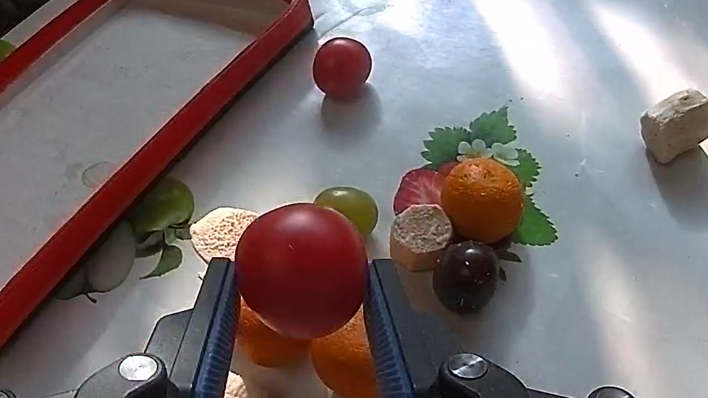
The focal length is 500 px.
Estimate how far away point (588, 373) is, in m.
0.150
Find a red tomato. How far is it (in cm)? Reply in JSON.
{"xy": [300, 257], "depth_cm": 10.8}
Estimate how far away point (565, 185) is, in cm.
20.7
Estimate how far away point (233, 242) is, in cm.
19.5
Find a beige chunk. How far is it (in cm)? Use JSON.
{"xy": [675, 124], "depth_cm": 18.5}
